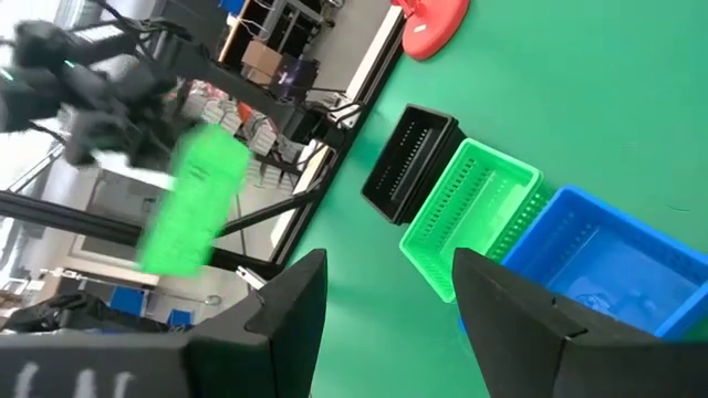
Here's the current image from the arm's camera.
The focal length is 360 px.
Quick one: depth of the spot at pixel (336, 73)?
323.9 cm

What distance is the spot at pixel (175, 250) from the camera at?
37.2 cm

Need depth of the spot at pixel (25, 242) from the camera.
446.9 cm

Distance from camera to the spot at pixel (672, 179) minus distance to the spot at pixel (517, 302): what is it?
21.3 cm

